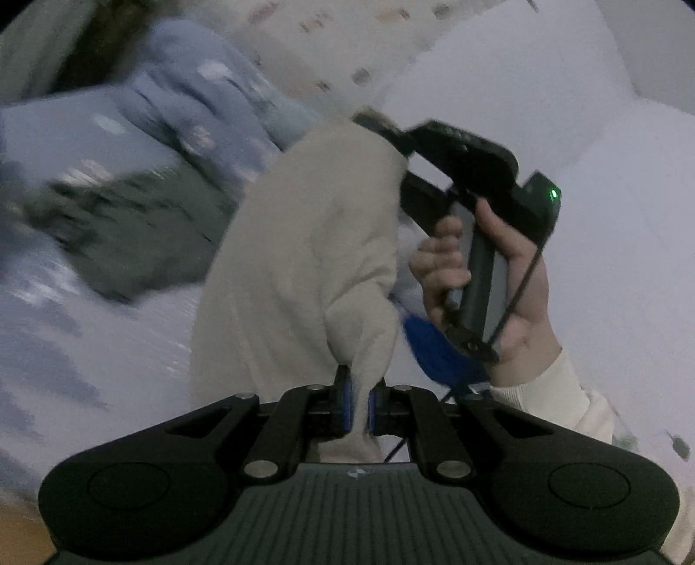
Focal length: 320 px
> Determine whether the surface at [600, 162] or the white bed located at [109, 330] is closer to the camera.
the white bed located at [109, 330]
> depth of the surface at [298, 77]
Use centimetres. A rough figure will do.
110 cm
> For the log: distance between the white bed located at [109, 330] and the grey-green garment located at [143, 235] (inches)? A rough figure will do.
8 in
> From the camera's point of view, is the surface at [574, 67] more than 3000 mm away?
no
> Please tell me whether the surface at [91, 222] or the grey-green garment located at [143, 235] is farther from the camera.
the grey-green garment located at [143, 235]
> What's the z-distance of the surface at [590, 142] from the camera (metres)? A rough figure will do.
1.43 m
